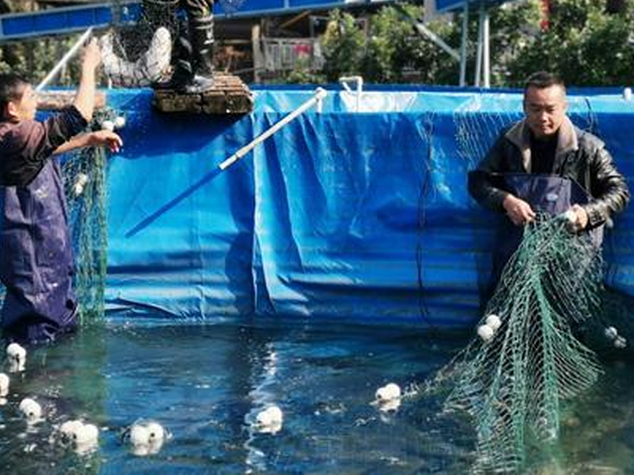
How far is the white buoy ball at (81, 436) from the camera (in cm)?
610.5
